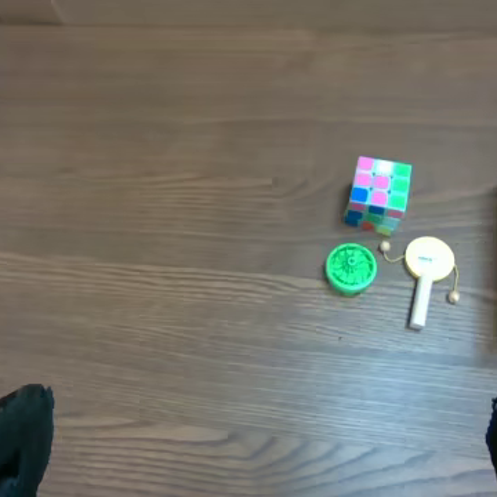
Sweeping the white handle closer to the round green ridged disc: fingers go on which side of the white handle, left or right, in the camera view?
Right
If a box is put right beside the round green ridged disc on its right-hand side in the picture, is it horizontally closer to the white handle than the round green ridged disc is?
Yes
